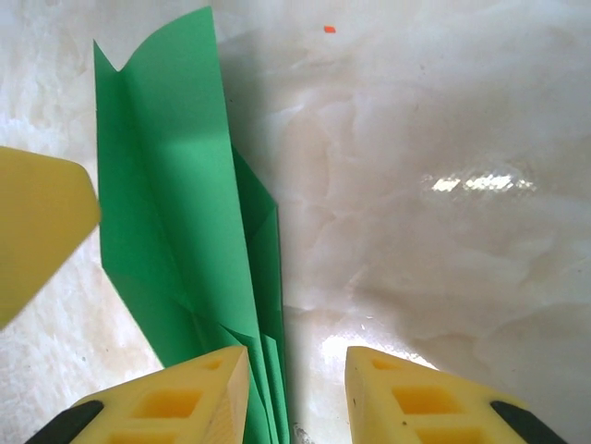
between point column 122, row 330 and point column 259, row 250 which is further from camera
Point column 122, row 330
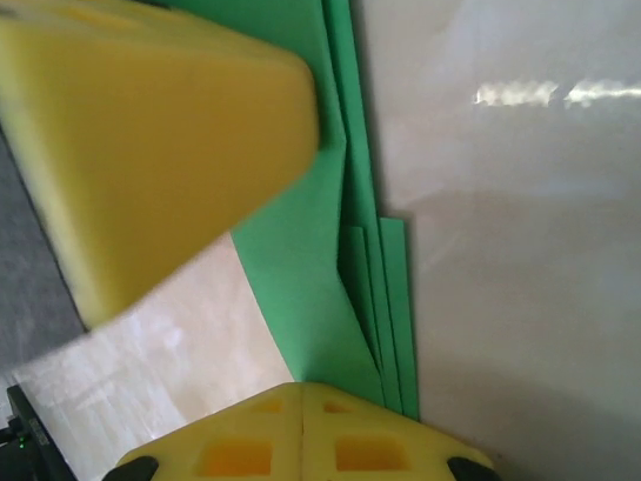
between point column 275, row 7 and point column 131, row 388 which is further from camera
Point column 131, row 388
